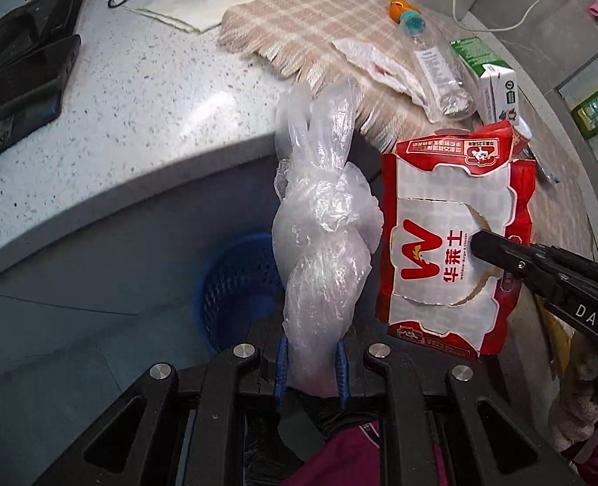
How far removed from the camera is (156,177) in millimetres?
149

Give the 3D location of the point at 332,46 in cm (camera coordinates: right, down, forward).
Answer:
(2.9, -17.8, 20.2)

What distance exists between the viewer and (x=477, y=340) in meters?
0.151

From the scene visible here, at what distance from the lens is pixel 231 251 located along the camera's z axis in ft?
1.471

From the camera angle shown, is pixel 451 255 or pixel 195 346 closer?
pixel 451 255

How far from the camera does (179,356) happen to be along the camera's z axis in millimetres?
781

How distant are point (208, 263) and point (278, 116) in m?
0.293

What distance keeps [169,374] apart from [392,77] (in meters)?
0.256

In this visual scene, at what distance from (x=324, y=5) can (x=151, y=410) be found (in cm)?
37.3

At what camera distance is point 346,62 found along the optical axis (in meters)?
0.197

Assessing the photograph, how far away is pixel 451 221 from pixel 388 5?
0.387 meters

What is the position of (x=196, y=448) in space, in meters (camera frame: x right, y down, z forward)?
(-0.022, 0.043, 0.042)

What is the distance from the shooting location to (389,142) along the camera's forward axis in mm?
199

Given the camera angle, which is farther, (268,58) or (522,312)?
(522,312)

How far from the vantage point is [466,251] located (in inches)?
5.76

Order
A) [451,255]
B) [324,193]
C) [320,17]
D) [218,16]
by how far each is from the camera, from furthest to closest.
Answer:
1. [320,17]
2. [218,16]
3. [451,255]
4. [324,193]

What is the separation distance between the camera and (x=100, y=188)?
0.128 meters

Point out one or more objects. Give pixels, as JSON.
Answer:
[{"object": "crumpled clear plastic bag", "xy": [321, 233]}]
